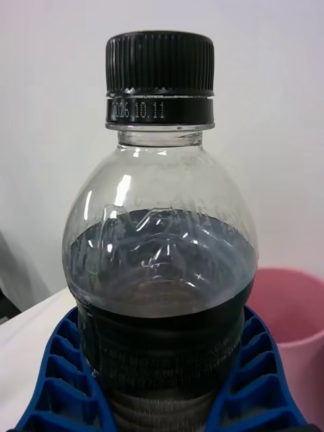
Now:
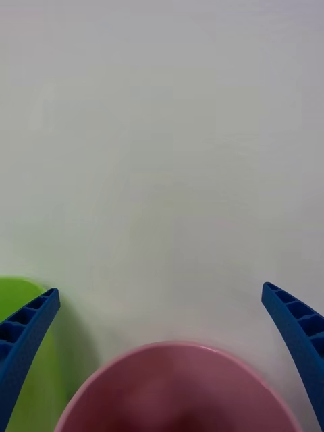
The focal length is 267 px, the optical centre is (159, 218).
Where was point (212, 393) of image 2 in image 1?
[289, 299]
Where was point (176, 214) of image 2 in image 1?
[251, 194]
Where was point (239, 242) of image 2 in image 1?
[289, 203]
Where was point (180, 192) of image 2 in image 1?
[251, 181]
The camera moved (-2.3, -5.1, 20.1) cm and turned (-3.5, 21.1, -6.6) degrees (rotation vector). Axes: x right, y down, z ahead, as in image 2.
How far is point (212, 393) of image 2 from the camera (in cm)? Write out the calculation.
In image 1: (289, 299)
Lens distortion: too large to triangulate
Depth: about 23.9 cm
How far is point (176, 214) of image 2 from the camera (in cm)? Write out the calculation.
In image 1: (251, 194)
Lens distortion: small
With the camera's turn undone = (251, 194) rotated by (3.5, -21.1, 6.6) degrees = (153, 184)
Parallax in y = 184 - 214 = -30 px
Pixels from centre = 184 - 218 = -34 px
Depth = (focal length * move down - pixels from centre * move ahead) / parallax = (267 * (-5.1) - (-34) * 20.1) / (-30) = (-1361.7 - (-683.4)) / (-30) = -678.3 / (-30) = 22.6 cm
